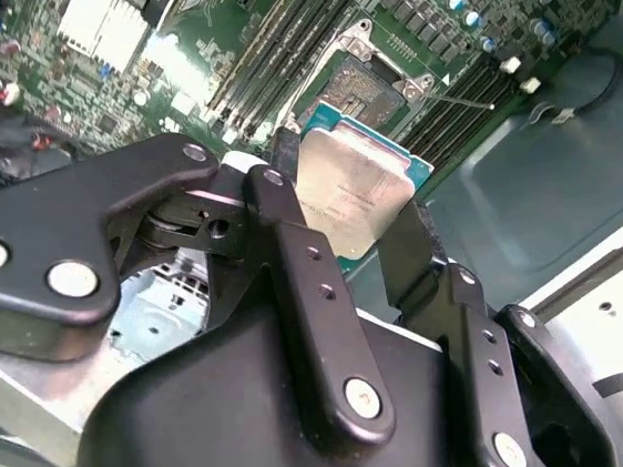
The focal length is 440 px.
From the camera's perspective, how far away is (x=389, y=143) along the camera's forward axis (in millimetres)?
141

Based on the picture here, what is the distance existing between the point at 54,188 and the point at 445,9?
26.6 cm

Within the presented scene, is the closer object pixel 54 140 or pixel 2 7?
pixel 2 7

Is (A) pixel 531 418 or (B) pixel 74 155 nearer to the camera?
(A) pixel 531 418

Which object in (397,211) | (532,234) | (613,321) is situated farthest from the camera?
(613,321)

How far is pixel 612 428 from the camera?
3.46 inches

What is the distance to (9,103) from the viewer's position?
298 millimetres

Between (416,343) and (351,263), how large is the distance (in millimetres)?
76

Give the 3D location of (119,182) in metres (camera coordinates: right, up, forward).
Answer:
(-0.036, 0.010, 0.082)

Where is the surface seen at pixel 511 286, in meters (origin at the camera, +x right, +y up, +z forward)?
(0.103, -0.027, 0.227)

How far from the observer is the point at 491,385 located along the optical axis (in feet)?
0.26

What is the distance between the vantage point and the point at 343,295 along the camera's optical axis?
8.0 cm

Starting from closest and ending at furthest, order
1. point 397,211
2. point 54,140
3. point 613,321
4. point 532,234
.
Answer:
point 397,211 → point 532,234 → point 54,140 → point 613,321

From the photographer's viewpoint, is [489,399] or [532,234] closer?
[489,399]

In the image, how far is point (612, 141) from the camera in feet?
0.72

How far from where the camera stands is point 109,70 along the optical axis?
11.39 inches

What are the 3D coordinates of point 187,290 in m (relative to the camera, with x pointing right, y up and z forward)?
(-0.086, -0.039, 0.309)

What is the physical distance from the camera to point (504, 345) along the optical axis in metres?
0.09

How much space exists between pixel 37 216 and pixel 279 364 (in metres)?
0.04

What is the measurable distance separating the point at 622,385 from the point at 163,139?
0.38 meters

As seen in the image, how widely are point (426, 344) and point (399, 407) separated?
0.02 m

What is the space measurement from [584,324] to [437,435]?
0.39 meters

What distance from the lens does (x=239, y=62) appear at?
0.28m
